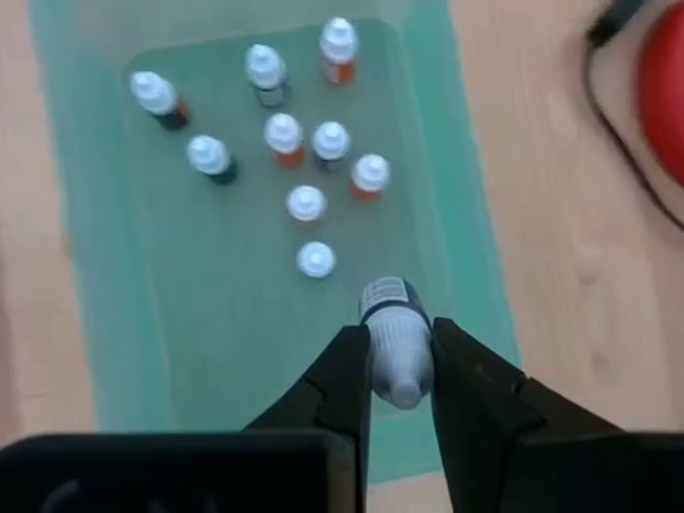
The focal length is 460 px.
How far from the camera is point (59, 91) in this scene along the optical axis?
0.866ft

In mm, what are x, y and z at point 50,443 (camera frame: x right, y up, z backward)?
(-22, -14, -35)

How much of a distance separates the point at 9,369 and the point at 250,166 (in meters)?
0.174

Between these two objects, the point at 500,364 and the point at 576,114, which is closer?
the point at 500,364

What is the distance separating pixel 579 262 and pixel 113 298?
270 millimetres

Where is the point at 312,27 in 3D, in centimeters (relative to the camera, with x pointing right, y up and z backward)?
(-1.7, 13.5, -27.1)

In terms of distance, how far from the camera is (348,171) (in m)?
0.268

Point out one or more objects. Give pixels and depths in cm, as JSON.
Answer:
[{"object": "bottle", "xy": [392, 346], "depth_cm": 9.1}]

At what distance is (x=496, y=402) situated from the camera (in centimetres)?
6.5

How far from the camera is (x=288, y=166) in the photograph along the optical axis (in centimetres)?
26.6

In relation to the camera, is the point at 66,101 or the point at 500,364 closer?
the point at 500,364

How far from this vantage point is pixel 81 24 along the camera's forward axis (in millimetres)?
267

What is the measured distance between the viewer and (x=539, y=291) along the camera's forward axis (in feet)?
0.876

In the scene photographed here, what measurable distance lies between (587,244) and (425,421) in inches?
5.58

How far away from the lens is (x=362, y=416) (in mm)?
66

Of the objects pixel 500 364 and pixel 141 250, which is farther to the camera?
pixel 141 250

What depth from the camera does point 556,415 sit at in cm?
6.1

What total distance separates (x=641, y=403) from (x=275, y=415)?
28.5 cm
